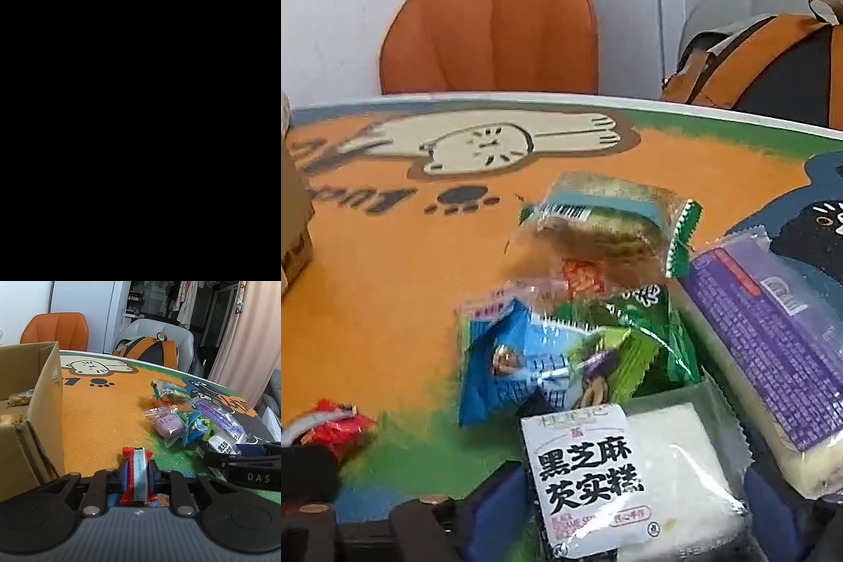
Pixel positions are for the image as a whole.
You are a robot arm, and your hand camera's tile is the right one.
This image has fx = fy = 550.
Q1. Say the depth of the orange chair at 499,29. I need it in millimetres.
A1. 1109 millimetres

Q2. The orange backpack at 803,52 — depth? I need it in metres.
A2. 0.673 metres

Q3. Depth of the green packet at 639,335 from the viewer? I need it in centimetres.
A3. 18.1 centimetres

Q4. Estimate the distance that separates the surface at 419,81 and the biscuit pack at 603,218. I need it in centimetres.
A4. 102.9 centimetres

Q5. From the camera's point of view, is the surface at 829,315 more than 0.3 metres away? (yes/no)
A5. No

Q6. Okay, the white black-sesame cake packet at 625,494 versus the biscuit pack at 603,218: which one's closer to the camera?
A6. The white black-sesame cake packet

